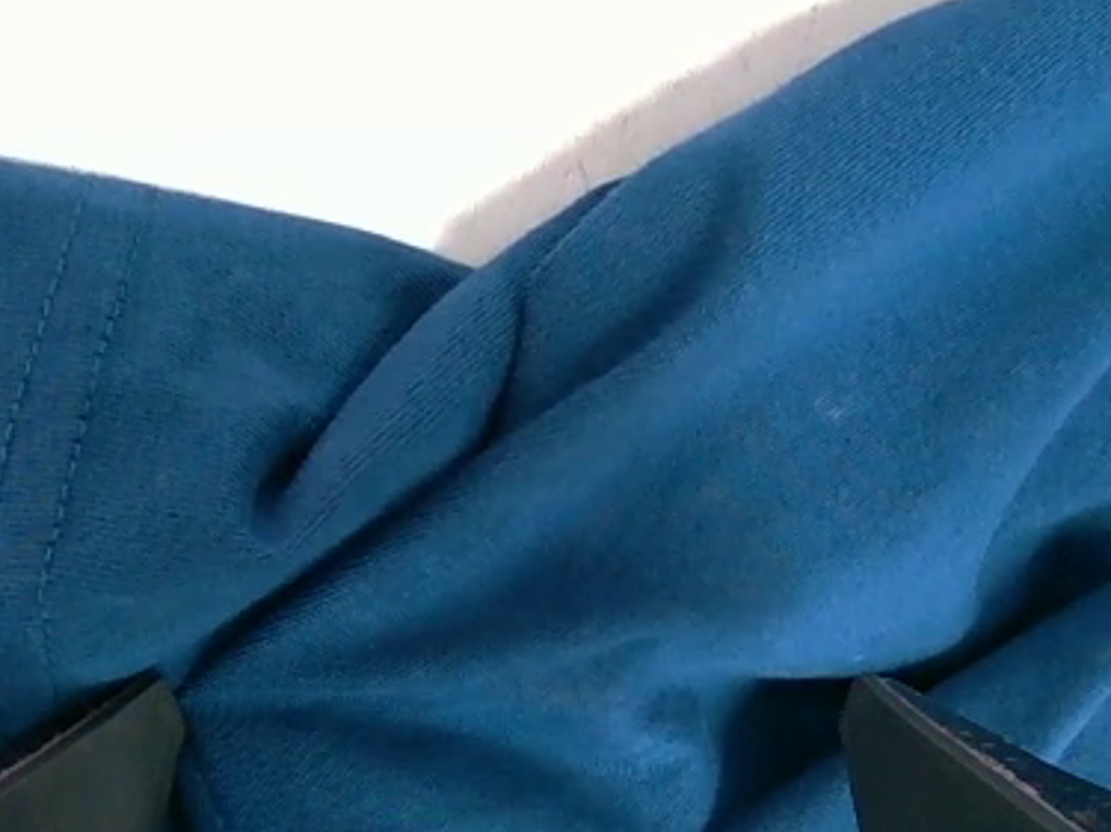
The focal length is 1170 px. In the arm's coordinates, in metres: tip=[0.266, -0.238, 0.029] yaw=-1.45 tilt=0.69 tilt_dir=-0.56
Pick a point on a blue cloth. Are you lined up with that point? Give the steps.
Blue cloth: at (991, 374)
Spot straight below the gripper: (499, 705)
Offset right in the image ≈ 0.066 m
Offset up in the image ≈ 0.038 m
Image right, in the arm's axes = (cos(yaw), sin(yaw)) = (cos(-1.45), sin(-1.45)) = (0.121, -0.993)
Image up, in the arm's axes = (-sin(yaw), cos(yaw)) = (0.993, 0.121)
Move = offset right × image right + offset up × image up = 0.066 × (0.121, -0.993) + 0.038 × (0.993, 0.121) = (0.046, -0.061) m
Goal = tip + move = (0.266, -0.238) + (0.046, -0.061) = (0.312, -0.299) m
Length of the move = √(0.046² + (-0.061)²) = 0.076 m
Lined up (within 0.02 m)? 0.076 ≥ 0.02, so no
